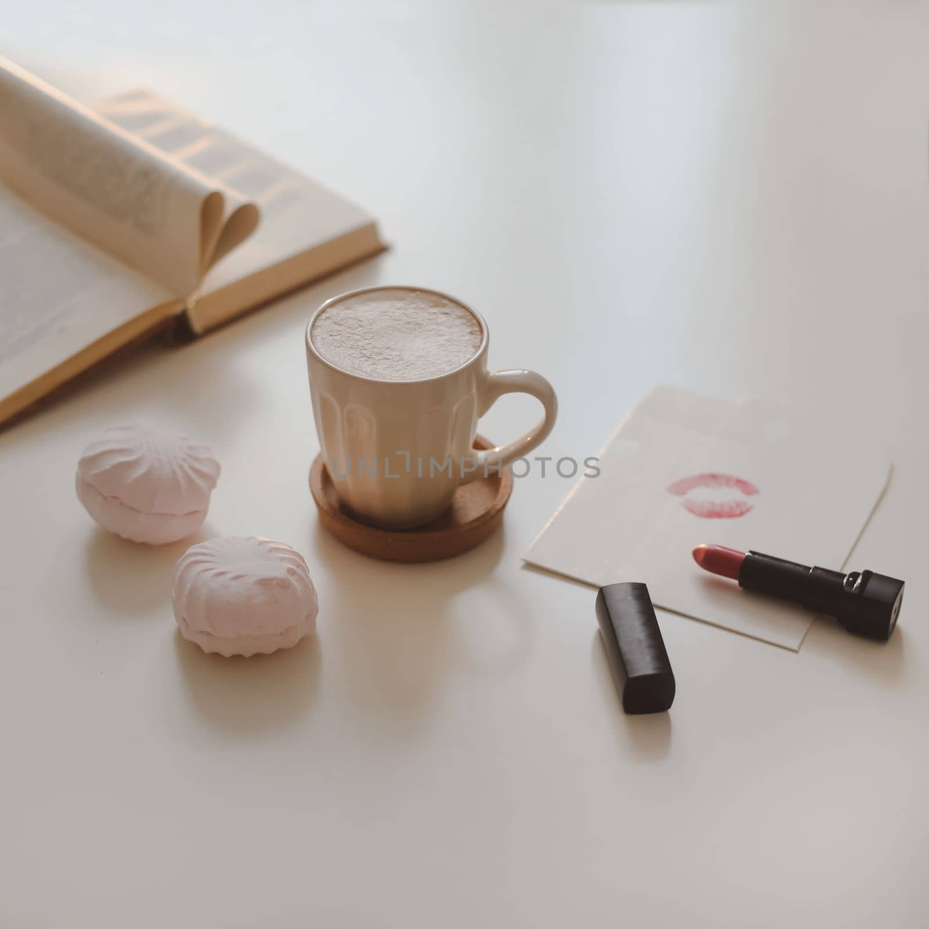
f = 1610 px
Estimate the white paper card's real width, not how big it looks in the image. Answer: Approximately 0.106 meters.
Estimate the pink marshmallow at pixel <244, 596>'s real width, not how big it looks in the image. Answer: Approximately 0.057 meters.
Estimate the wooden coaster's real width, not how big it looks in the image. Answer: Approximately 0.078 meters.
